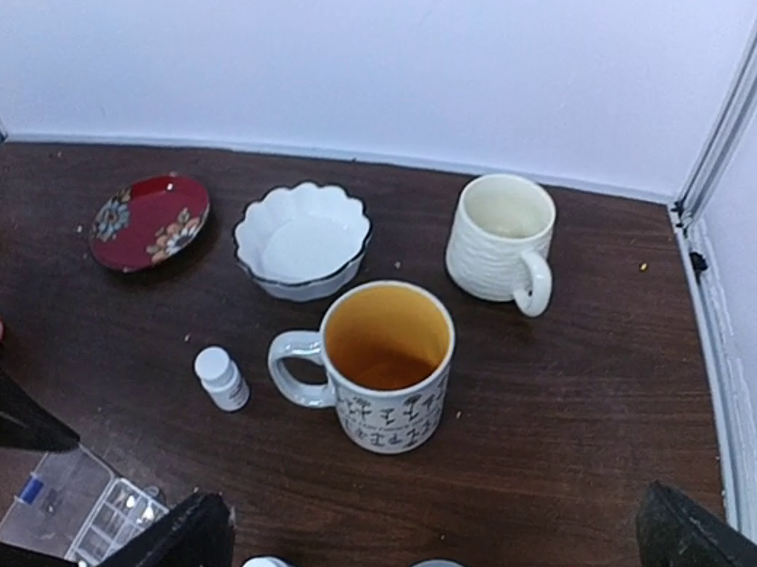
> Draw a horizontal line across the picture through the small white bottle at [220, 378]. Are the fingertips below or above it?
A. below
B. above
A. below
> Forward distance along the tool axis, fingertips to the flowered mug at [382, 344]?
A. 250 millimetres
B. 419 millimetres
A. 250 millimetres
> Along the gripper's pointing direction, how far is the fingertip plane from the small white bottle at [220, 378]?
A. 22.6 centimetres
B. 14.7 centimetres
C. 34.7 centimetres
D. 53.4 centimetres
A. 22.6 centimetres
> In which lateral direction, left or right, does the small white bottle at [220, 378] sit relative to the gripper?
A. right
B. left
B. left
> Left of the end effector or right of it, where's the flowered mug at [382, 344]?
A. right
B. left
B. left
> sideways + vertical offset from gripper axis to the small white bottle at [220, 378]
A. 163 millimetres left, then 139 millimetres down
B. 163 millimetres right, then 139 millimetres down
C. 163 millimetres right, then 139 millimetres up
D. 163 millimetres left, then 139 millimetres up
A. 163 millimetres left, then 139 millimetres down
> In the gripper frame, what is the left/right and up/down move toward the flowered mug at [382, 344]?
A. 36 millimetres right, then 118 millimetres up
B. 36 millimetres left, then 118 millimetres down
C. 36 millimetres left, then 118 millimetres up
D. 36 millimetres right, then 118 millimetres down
B. 36 millimetres left, then 118 millimetres down
